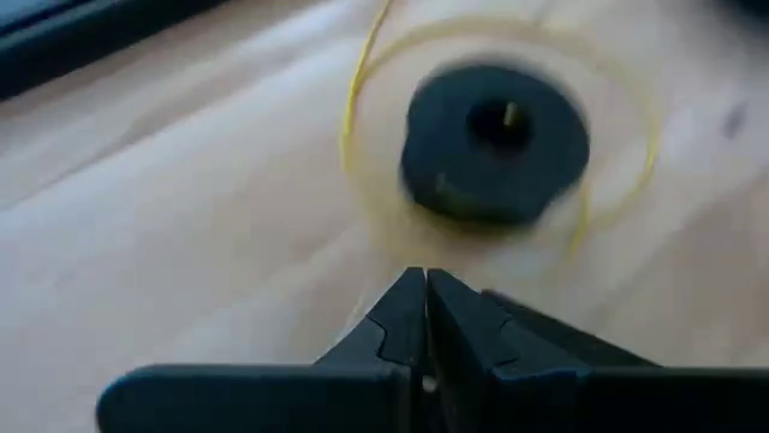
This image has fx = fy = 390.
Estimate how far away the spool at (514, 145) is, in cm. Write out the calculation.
Physical size ≈ 6.7 cm
Endpoints: (407, 135), (589, 153)
Size in the image = √((589 - 407)² + (153 - 135)²) = 183 px
Distance = focal length · physical size / size in the image = 390 · 6.7 / 183 = 14.3 cm
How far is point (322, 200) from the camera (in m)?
0.167
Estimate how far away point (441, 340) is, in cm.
8.7
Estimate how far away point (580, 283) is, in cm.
15.9
